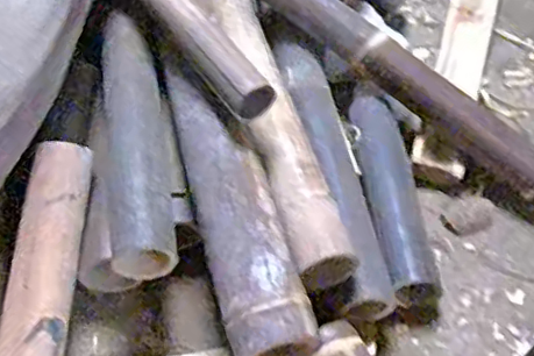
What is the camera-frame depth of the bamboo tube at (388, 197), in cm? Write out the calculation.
Edge pixels: (362, 87), (421, 309)
Real span across the view ≈ 28.7 cm
Span in pixels = √((421 − 362)² + (309 − 87)²) = 230 px
Focal length ≈ 650 px
Depth = focal length × real span / span in pixels = 650 × 28.7 / 230 = 81.1 cm
